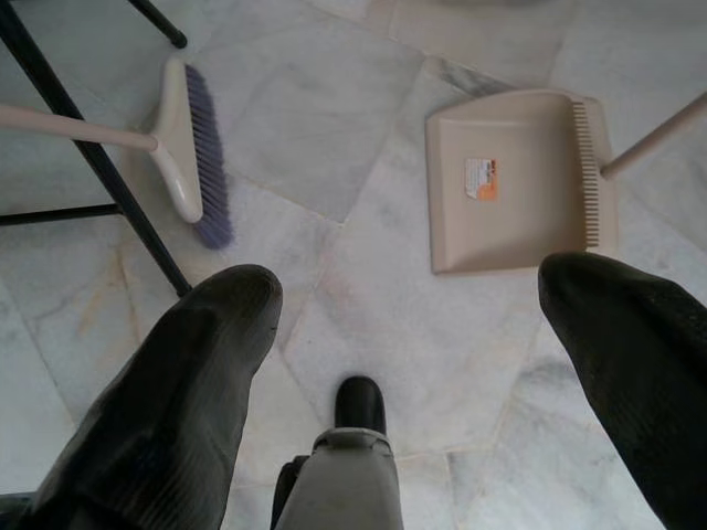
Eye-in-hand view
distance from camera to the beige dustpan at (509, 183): 0.669 m.
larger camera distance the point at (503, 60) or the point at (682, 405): The point at (503, 60).
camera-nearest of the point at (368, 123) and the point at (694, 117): The point at (694, 117).
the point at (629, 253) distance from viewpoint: 0.660 m.
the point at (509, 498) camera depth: 0.623 m.
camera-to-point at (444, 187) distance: 0.676 m.
